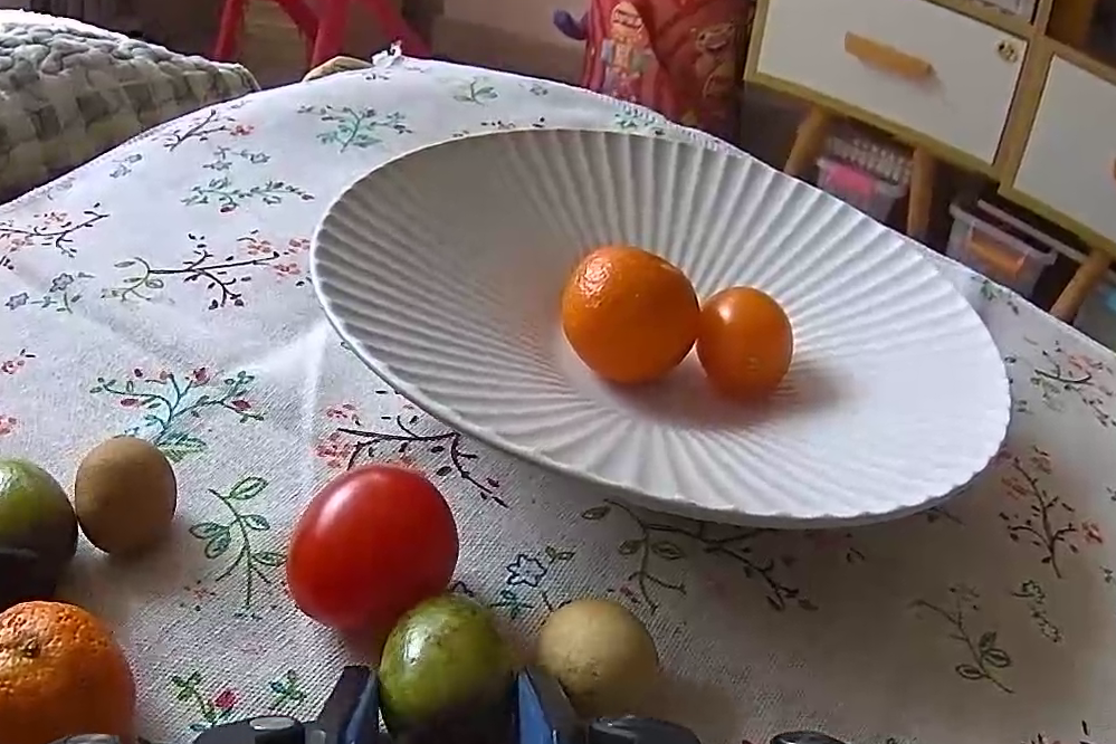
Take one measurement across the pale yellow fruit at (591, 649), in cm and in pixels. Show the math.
Actual span ≈ 2.6 cm
Edges: (554, 612), (644, 702)
Span in the image = √((644 - 554)² + (702 - 612)²) = 127 px
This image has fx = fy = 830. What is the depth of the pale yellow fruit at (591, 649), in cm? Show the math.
Depth = focal length · actual span / span in the image = 830 · 2.6 / 127 = 17.0 cm
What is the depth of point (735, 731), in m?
0.164
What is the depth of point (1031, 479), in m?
0.231
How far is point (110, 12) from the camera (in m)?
1.687
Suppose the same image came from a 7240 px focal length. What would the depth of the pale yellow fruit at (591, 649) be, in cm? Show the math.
Depth = focal length · actual span / span in the image = 7240 · 2.6 / 127 = 148.2 cm
